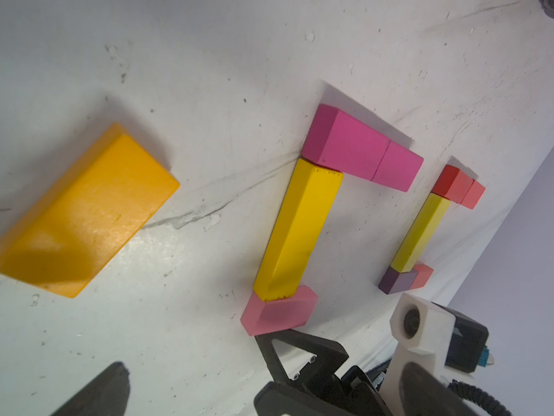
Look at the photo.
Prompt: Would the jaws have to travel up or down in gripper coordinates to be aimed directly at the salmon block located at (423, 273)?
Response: down

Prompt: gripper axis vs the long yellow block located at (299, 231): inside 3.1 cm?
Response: yep

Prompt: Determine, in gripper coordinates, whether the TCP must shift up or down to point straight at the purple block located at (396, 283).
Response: down

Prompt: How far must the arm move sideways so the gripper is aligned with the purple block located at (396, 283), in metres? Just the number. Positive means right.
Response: +0.149

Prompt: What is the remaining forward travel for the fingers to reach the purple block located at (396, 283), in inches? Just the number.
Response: 7.5

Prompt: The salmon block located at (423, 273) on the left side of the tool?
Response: nope

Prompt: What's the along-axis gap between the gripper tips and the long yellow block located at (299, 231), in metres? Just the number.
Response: 0.087

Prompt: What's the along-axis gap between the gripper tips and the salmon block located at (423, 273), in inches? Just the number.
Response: 9.1

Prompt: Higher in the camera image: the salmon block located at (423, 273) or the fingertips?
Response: the salmon block located at (423, 273)

